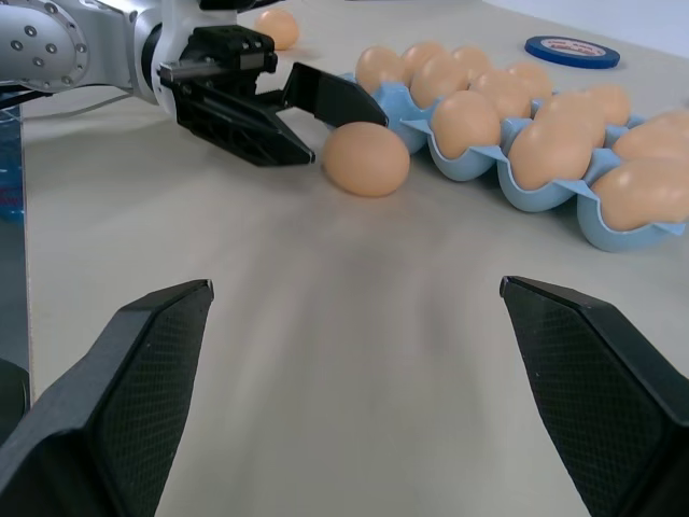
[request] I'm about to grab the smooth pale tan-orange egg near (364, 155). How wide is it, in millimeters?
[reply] 50 mm
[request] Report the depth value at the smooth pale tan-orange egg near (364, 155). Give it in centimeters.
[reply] 23.2 cm
